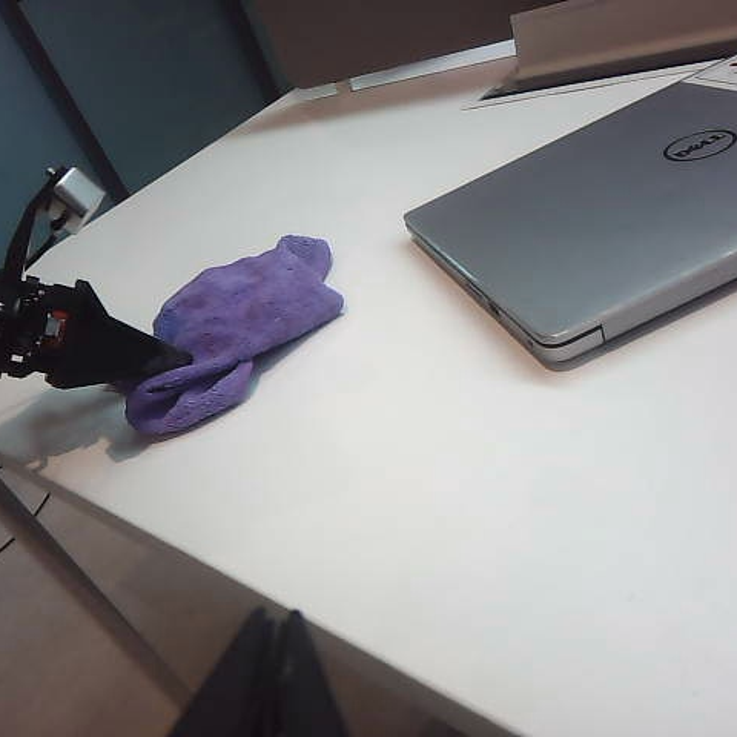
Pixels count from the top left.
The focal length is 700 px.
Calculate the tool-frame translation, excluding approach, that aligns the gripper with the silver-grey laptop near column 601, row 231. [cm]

Right: 14.2 centimeters; down: 5.5 centimeters

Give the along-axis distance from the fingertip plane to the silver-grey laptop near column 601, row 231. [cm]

30.5 centimeters

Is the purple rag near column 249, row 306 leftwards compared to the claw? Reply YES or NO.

YES

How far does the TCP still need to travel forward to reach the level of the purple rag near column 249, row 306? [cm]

36.0 centimeters

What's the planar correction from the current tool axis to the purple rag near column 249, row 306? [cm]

Left: 6.3 centimeters; down: 13.0 centimeters

